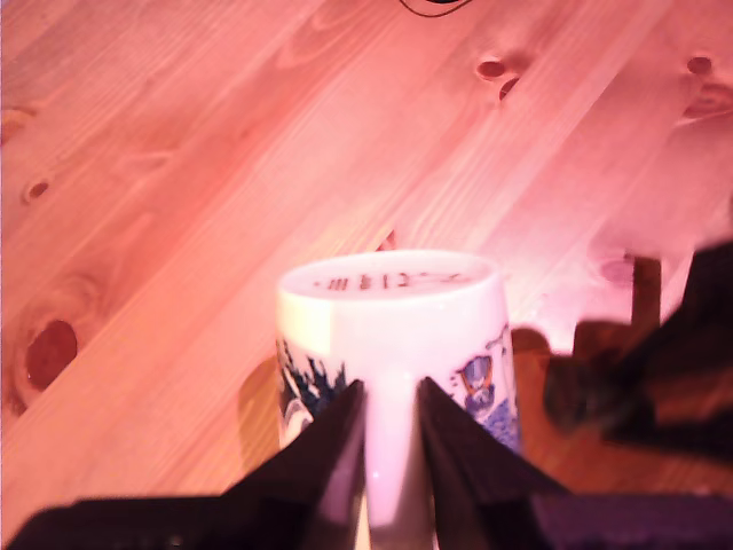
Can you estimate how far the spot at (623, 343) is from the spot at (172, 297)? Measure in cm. 25.0
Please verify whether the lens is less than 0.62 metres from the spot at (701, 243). Yes
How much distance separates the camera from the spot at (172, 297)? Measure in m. 0.294
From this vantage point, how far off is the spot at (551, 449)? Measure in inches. 10.5
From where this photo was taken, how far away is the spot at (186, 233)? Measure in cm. 30.5
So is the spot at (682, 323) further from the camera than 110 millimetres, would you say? Yes
